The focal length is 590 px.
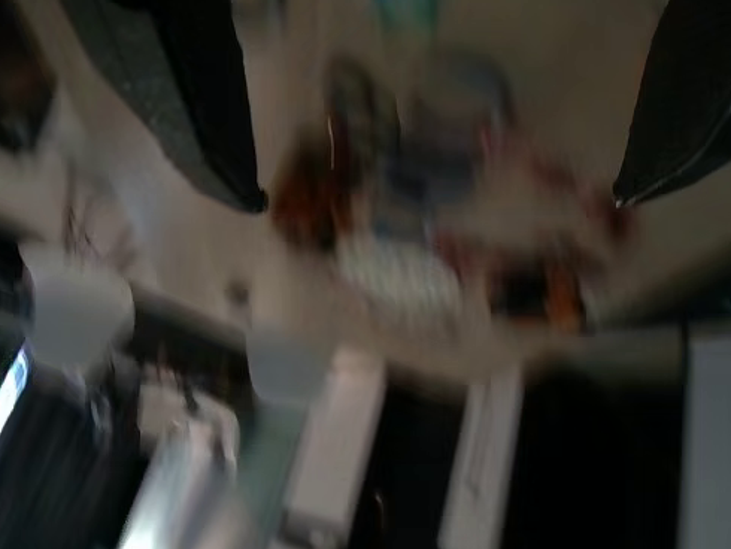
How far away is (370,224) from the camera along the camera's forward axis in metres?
0.626

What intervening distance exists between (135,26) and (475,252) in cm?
57.8

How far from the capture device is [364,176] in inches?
21.88

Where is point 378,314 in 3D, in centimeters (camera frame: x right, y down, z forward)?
(1.9, 5.7, 86.4)

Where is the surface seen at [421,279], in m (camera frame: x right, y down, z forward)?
(0.068, 0.006, 0.719)

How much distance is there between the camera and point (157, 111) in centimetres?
7.6

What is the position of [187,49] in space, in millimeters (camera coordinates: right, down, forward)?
(-21, -27, 72)

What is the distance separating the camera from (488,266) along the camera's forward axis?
644mm

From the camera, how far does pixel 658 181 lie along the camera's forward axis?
0.092 meters

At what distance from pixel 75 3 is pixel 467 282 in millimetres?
645

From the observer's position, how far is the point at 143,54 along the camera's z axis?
69 mm

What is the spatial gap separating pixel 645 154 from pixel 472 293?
624 mm

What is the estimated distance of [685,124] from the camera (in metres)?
0.083

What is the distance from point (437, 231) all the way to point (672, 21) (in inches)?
20.36

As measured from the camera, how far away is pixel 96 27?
67mm

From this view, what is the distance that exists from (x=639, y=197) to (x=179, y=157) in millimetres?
76

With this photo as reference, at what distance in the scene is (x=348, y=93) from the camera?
474mm
